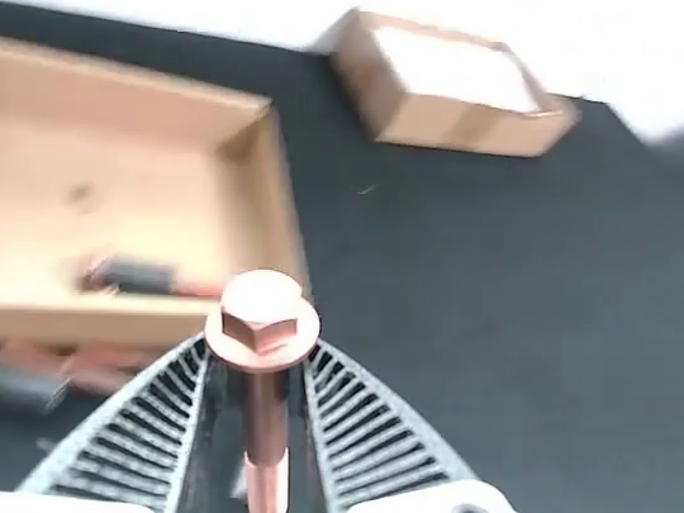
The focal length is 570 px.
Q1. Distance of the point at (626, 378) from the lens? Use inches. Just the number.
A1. 16.8

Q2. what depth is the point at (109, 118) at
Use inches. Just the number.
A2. 12.1

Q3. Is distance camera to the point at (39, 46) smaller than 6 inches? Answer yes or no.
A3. No.

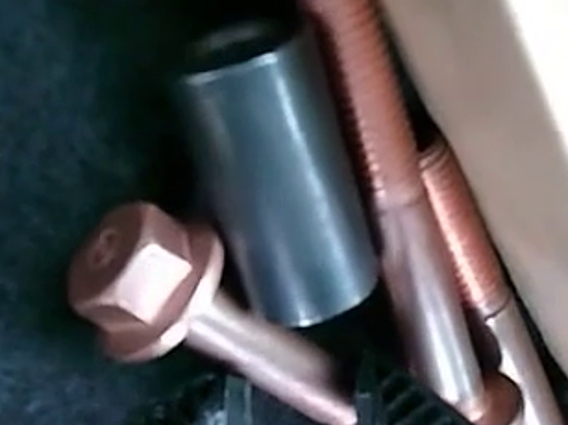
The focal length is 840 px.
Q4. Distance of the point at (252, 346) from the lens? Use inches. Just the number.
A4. 4.8

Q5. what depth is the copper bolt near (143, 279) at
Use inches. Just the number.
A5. 4.3

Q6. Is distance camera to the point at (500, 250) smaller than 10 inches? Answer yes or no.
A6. Yes.

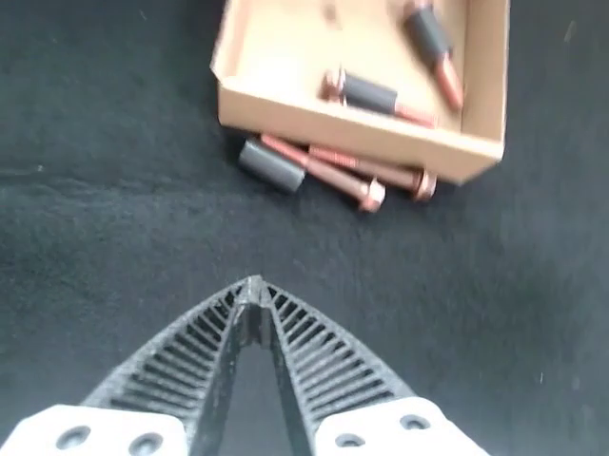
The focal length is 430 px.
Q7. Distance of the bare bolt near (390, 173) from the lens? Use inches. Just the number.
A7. 9.2

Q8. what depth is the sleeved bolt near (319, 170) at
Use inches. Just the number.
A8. 9.0

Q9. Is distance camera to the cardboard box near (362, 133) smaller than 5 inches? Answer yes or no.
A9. No.

